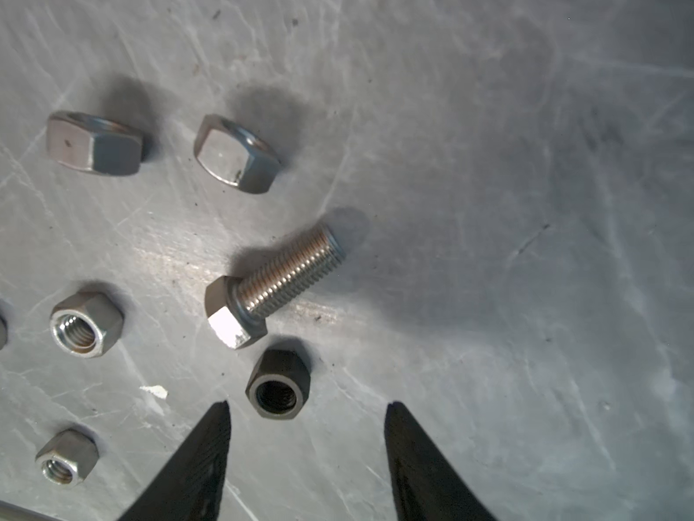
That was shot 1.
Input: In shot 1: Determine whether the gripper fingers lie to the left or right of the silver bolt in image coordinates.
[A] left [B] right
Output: [B] right
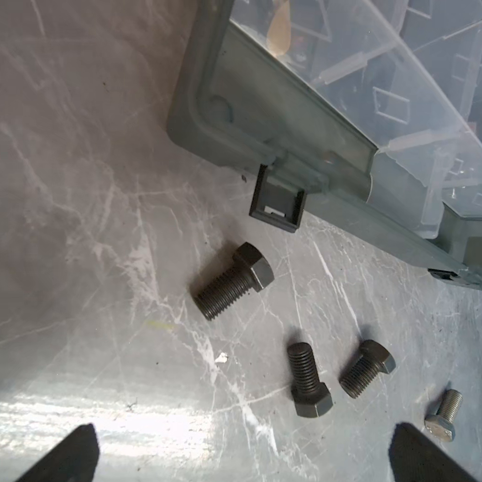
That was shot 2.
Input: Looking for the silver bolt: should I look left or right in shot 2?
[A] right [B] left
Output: [A] right
